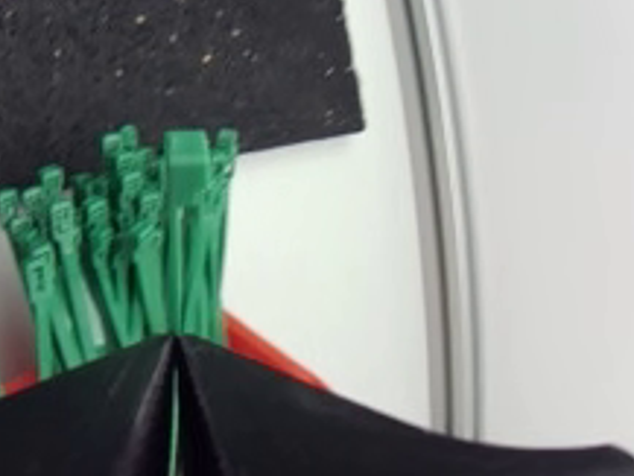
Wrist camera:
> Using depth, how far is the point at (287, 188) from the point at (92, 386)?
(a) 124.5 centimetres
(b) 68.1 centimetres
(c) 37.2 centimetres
(c)
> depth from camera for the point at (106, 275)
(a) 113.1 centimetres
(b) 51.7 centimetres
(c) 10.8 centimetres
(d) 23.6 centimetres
(d)
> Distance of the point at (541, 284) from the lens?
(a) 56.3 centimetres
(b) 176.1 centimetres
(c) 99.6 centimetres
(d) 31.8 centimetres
(a)
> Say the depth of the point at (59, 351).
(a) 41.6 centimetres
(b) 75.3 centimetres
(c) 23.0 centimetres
(c)
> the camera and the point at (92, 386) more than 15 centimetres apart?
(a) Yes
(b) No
(b)
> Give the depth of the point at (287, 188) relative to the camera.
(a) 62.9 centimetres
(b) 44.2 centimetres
(b)
